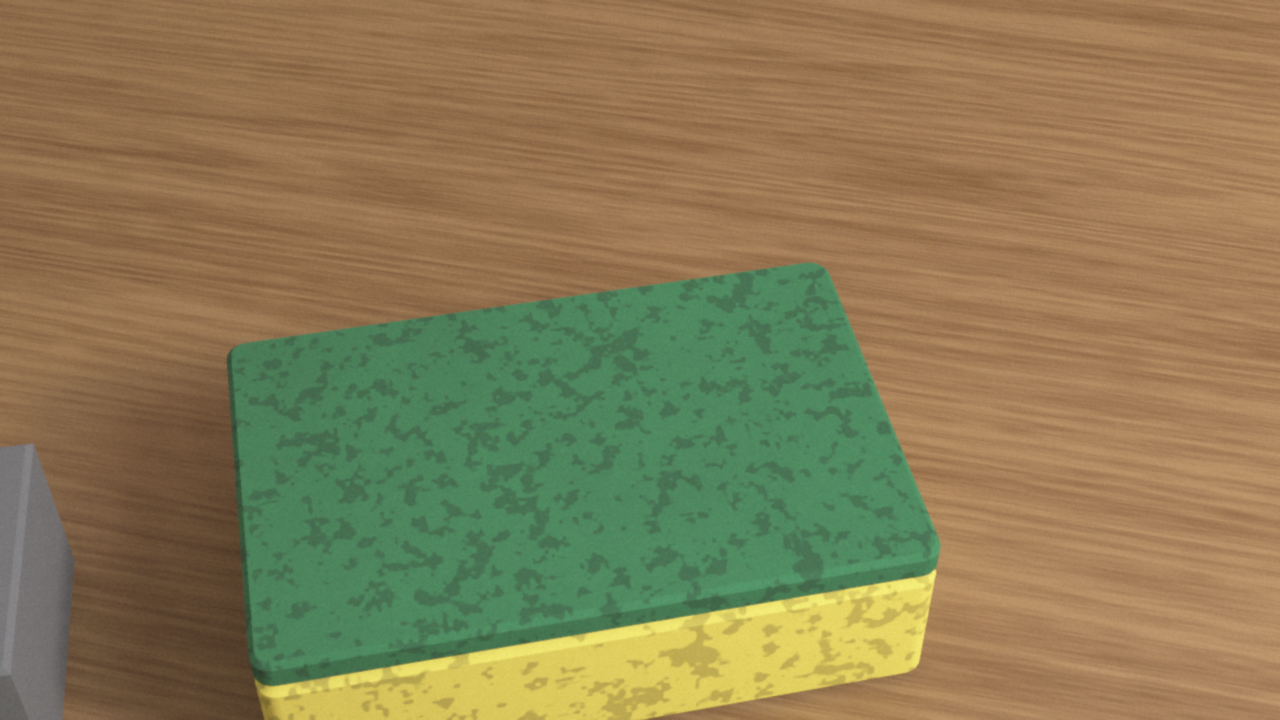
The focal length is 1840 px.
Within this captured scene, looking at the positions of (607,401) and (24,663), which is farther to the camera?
(607,401)

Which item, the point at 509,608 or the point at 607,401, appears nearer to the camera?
the point at 509,608

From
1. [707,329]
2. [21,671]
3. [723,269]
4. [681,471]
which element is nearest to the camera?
[21,671]

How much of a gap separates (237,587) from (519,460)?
6.2 centimetres

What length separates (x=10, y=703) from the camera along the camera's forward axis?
284 mm

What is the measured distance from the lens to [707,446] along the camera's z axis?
0.310 m

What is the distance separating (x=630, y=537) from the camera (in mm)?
296

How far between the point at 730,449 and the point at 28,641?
0.118 metres

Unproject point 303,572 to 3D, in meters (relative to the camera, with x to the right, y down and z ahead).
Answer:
(-0.053, 0.034, 0.291)

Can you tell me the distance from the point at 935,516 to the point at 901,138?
112 mm

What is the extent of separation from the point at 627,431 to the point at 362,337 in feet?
0.172

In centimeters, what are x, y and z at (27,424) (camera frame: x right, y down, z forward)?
(-12.0, 1.3, 35.9)

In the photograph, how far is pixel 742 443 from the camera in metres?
0.310

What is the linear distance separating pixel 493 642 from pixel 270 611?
3.5 centimetres

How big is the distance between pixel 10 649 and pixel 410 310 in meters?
0.124

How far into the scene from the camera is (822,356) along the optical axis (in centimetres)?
32.5

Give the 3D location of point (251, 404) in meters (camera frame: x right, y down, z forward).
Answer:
(-0.067, 0.008, 0.317)

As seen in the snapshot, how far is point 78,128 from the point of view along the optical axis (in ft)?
1.390

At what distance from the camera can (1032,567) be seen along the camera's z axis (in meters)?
0.335

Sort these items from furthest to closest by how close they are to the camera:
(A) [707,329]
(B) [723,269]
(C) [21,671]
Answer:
(B) [723,269], (A) [707,329], (C) [21,671]

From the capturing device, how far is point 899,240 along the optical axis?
397 millimetres

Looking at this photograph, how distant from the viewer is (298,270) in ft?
1.280

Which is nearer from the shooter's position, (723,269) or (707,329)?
(707,329)
